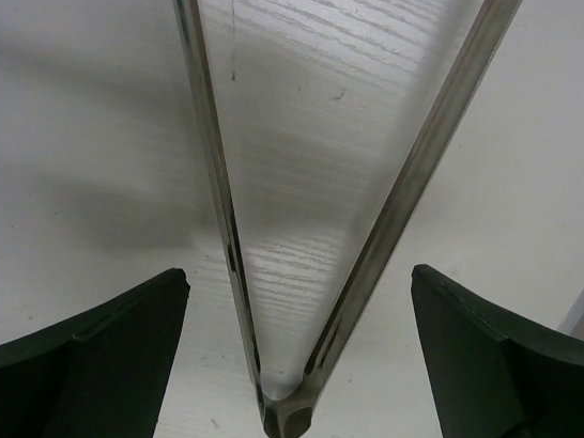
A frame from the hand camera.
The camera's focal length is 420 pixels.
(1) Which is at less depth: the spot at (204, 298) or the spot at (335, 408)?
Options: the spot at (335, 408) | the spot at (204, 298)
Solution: the spot at (204, 298)
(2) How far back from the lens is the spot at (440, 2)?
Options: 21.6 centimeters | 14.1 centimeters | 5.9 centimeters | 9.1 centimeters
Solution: 14.1 centimeters
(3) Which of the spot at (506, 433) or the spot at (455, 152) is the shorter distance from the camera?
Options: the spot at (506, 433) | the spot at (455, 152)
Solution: the spot at (506, 433)
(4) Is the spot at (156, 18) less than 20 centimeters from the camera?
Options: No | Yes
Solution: Yes
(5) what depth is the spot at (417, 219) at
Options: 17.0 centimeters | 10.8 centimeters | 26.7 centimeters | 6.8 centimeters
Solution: 17.0 centimeters
